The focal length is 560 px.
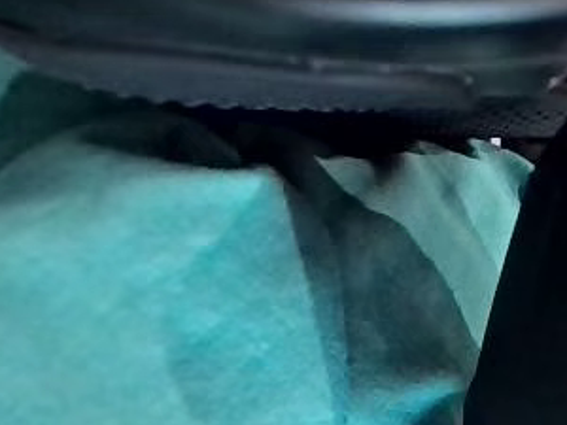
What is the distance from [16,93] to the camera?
74 mm

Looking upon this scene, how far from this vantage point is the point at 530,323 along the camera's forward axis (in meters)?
0.064

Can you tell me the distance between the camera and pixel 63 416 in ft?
0.232

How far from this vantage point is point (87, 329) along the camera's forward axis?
0.072 meters

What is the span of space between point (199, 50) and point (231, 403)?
0.136 ft

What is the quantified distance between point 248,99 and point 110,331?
32 millimetres

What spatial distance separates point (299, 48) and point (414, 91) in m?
0.012

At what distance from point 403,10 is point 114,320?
0.049 meters

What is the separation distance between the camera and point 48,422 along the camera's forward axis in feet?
0.231

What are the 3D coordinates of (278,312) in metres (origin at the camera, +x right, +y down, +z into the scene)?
(-0.001, 0.013, 0.073)

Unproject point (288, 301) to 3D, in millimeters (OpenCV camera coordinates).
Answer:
(1, 12, 74)

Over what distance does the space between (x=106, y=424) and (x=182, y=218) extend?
2.5cm

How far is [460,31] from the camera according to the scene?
0.157ft

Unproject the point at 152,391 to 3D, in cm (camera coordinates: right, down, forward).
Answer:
(-1.5, 2.1, 7.1)

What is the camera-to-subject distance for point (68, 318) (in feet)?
0.236

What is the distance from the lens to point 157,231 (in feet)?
0.237

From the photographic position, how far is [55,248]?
7.1 cm
